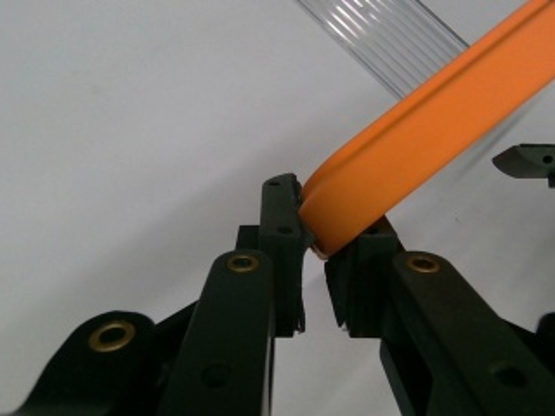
lens-to-case seen at 441,122 distance (cm) ... 8.6
distance camera to the surface at 486,85 (cm) ... 8.5
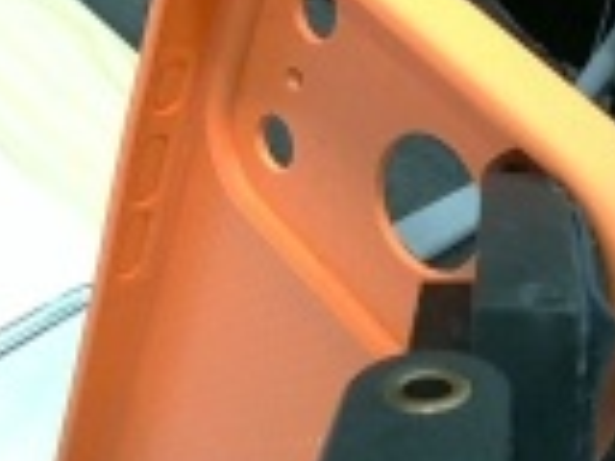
lens-to-case seen at 314,290 distance (cm) ... 13.5
distance camera to the surface at 2,184 (cm) ... 29.9
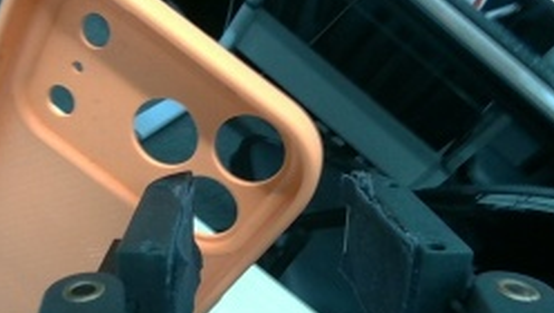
lens-to-surface at 354,27 distance (cm) ... 162.7
distance camera to the surface at 302,271 (cm) ... 70.6
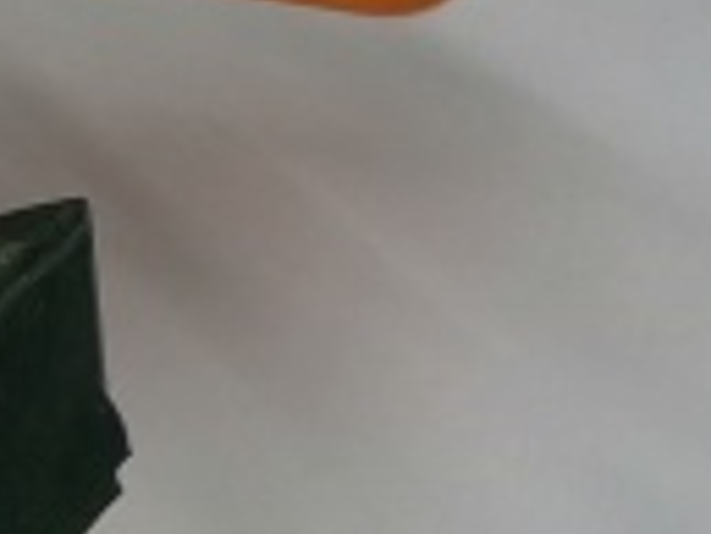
lens-to-surface at 476,156 distance (cm) ... 31.2
distance camera to the surface at 212,432 (cm) ... 24.6
